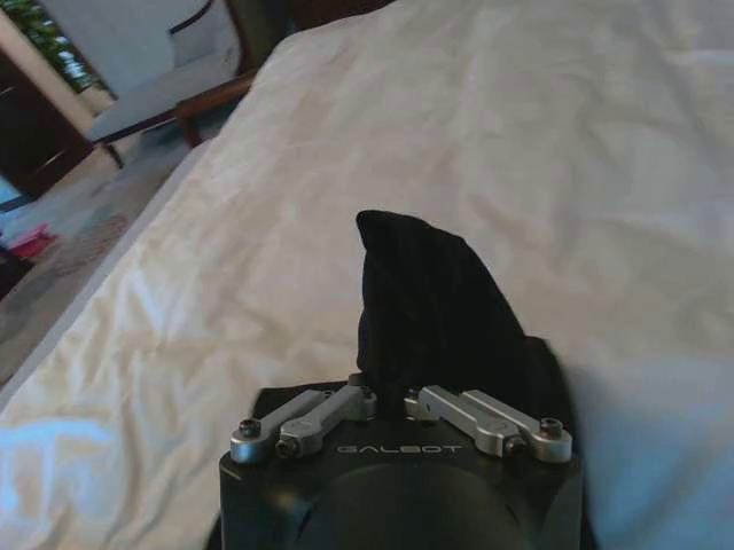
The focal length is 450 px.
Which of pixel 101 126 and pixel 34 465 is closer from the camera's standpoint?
pixel 34 465

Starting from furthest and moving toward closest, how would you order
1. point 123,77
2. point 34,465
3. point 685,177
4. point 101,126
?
point 123,77
point 101,126
point 34,465
point 685,177

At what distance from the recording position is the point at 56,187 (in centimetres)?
413.4

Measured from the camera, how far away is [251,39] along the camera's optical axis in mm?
2775

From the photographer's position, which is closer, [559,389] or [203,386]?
[559,389]

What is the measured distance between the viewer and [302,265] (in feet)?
1.938

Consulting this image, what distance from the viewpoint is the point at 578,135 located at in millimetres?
534

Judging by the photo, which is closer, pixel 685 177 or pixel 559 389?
pixel 559 389

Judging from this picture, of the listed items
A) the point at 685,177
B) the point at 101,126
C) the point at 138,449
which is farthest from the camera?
the point at 101,126

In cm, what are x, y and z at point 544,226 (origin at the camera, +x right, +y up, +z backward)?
(19.2, 5.6, -47.1)

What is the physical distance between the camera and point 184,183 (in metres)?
1.006

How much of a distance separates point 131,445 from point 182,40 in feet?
12.219

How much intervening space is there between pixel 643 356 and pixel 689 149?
260mm

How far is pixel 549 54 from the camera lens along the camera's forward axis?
0.669m

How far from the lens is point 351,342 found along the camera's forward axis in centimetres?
47.3

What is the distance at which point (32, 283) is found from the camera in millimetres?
2772

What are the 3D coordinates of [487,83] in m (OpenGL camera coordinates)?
(0.195, 0.306, -0.693)

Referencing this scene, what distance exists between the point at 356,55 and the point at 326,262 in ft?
2.344

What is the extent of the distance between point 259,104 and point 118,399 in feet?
2.720

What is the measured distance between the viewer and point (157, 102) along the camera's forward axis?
316.1 cm

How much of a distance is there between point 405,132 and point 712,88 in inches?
15.26

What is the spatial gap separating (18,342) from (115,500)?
2.416 meters

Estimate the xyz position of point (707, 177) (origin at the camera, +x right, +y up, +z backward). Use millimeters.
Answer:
(329, 98, -424)
